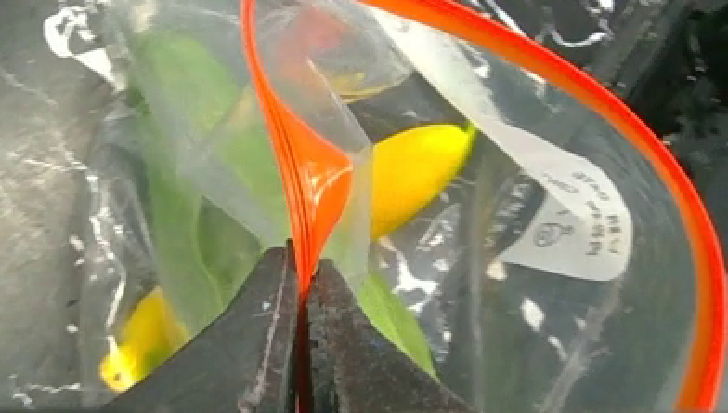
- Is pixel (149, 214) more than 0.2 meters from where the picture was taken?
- Yes.
